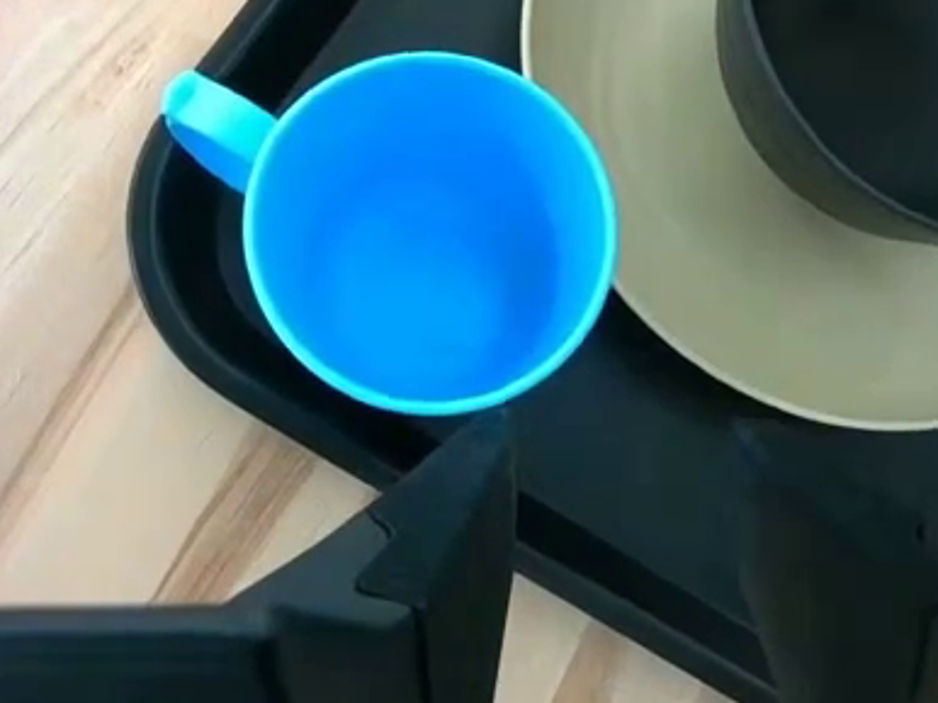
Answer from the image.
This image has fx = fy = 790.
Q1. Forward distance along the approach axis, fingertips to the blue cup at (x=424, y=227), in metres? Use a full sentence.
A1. To be level with the blue cup at (x=424, y=227), the gripper must still advance 0.17 metres.

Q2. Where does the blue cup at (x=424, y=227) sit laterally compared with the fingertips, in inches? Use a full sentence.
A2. To be in line with the blue cup at (x=424, y=227), the fingertips should slide 2 inches to the left.

